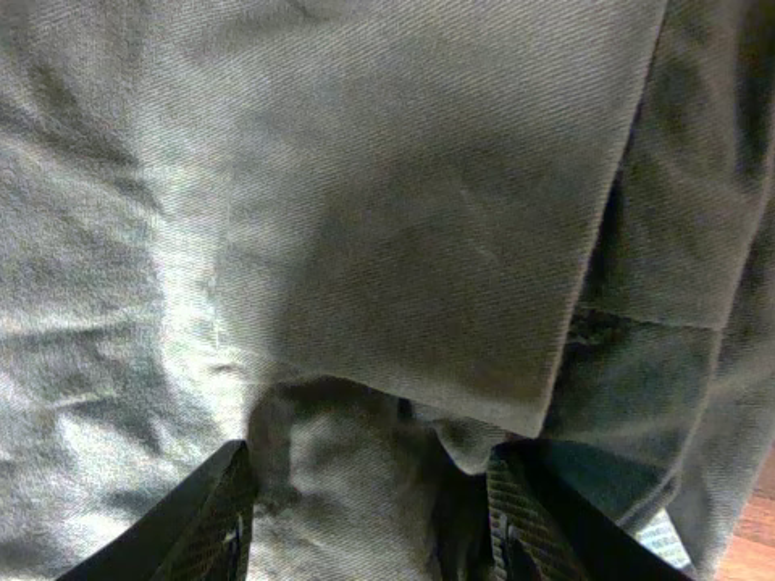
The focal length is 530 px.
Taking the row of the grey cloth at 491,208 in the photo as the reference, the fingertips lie below it.
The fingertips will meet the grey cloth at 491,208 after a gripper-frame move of 0.019 m to the right, 0.049 m up and 0.005 m forward.
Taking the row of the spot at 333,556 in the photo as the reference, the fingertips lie above it.
